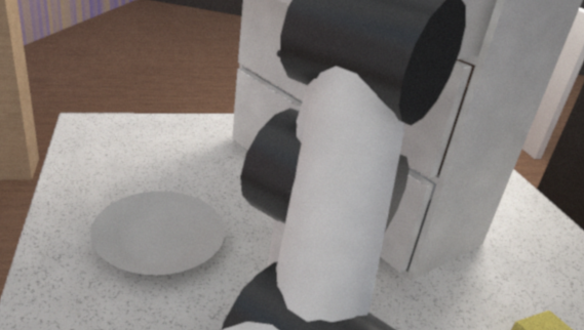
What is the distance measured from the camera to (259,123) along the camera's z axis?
2.785 feet

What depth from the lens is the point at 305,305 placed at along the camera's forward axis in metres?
0.395

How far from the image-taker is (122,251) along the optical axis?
0.639 metres

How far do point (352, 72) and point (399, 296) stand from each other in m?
0.354

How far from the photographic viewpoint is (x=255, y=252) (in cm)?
68.5

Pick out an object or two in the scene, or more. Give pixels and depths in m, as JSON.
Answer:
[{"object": "plate", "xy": [157, 233], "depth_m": 0.684}]

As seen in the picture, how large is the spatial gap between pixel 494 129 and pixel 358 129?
284 mm

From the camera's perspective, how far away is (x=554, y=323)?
0.612 metres

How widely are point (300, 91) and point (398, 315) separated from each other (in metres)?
0.326

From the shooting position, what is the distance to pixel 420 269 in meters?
0.681

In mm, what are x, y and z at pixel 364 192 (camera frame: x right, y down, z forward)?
(54, 20, 399)

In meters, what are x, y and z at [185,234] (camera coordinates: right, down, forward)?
(-0.144, 0.094, 0.690)

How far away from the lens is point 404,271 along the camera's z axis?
2.255 ft

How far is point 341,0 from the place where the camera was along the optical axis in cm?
40.3
